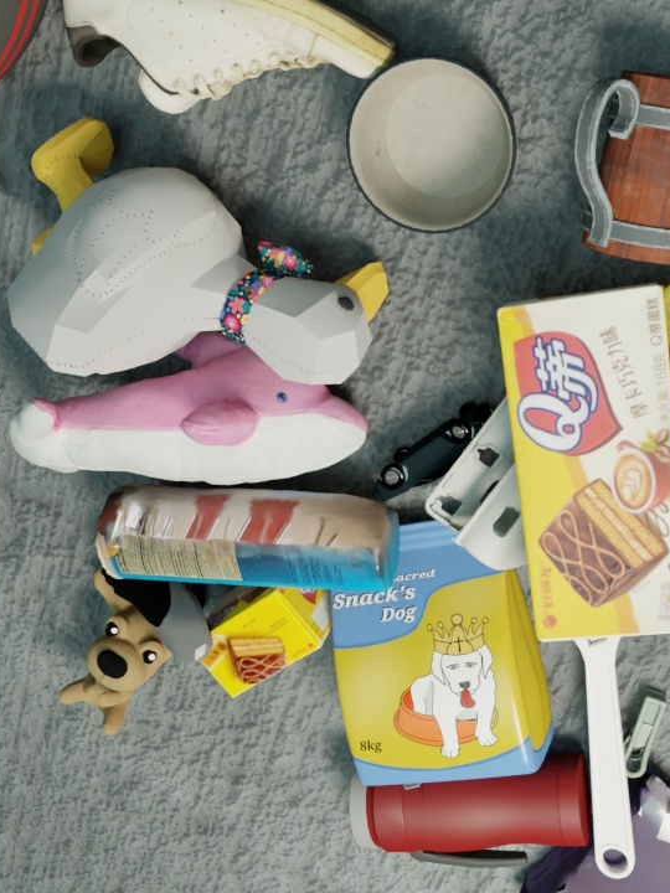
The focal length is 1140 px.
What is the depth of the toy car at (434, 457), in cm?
88.2
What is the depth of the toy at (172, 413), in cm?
87.5
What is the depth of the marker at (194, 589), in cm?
98.4
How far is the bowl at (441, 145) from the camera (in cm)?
77.8
